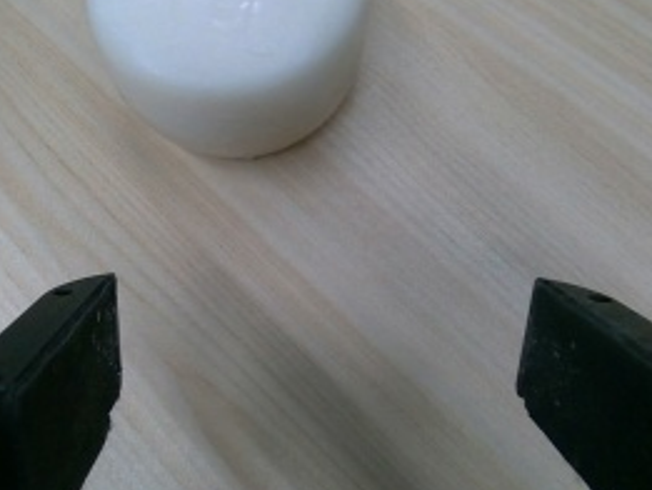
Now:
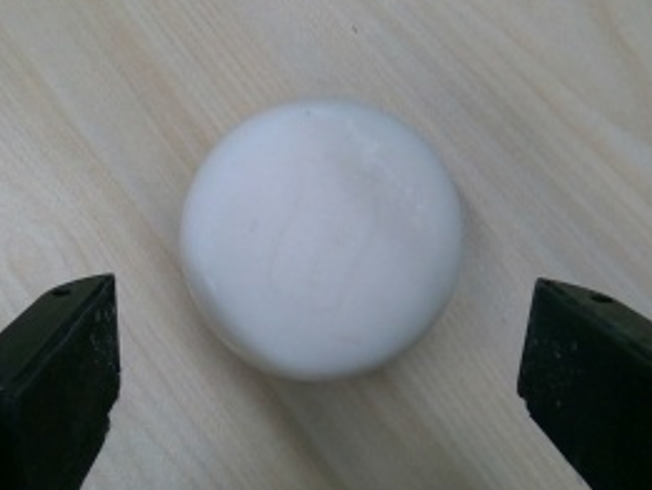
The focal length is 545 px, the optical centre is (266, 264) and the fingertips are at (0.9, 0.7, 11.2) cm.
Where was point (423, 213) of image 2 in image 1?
out of view
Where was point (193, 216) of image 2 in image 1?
[97, 4]
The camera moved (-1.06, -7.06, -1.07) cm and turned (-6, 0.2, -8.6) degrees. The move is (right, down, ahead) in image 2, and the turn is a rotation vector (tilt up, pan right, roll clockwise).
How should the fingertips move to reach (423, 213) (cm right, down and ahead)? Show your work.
In image 1: out of view, so can't triangulate
Depth by eye: about 11.8 cm
Right of the camera = (x - centre x) * depth / focal length = (423 - 266) * 11.8 / 545 = 3.4 cm
Down from the camera = (y - centre y) * depth / focal length = (213 - 264) * 11.8 / 545 = -1.1 cm
Offset = (right, down, depth) - fingertips = (3.4, -1.1, 11.8) - (0.9, 0.7, 11.2) = (2.5, -1.8, 0.6) cm
Would the fingertips close on that exact spot? maybe
